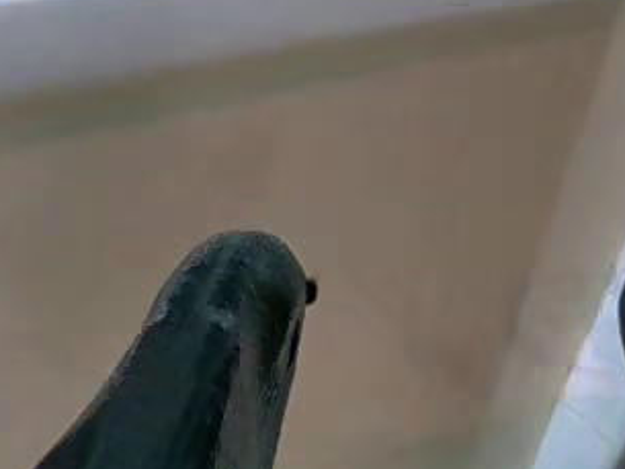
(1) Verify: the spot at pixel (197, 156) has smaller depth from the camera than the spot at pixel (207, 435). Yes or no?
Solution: No.
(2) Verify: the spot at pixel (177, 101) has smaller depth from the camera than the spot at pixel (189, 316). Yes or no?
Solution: No.
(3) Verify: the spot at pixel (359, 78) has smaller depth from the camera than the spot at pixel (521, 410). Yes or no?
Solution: Yes.
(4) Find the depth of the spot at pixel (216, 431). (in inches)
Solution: 2.6 in.
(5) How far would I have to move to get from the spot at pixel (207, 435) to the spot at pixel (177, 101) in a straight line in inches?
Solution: 10.4 in.
